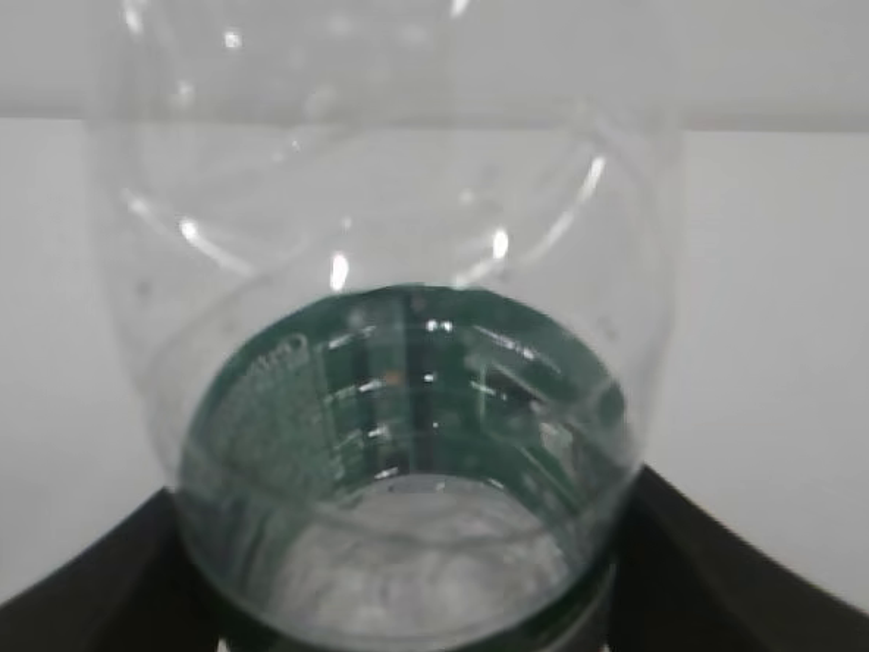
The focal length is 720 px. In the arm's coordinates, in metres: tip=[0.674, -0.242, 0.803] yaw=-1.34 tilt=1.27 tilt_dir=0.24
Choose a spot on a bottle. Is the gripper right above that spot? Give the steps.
Bottle: pixel (483, 131)
Spot straight below the gripper: (411, 620)
Offset right in the image: about 0.042 m
Offset up in the image: about 0.258 m
Image right, in the arm's axes = (cos(yaw), sin(yaw)) = (cos(-1.34), sin(-1.34)) = (0.229, -0.973)
Image up, in the arm's axes = (-sin(yaw), cos(yaw)) = (0.973, 0.229)
Move = offset right * image right + offset up * image up = 0.042 * (0.229, -0.973) + 0.258 * (0.973, 0.229) = (0.261, 0.018) m
New position = tip + move = (0.674, -0.242) + (0.261, 0.018) = (0.935, -0.224) m
Distance to move = sqrt(0.261^2 + 0.018^2) = 0.262 m
Lined up (within 0.02 m)? 0.262 >= 0.02, so no
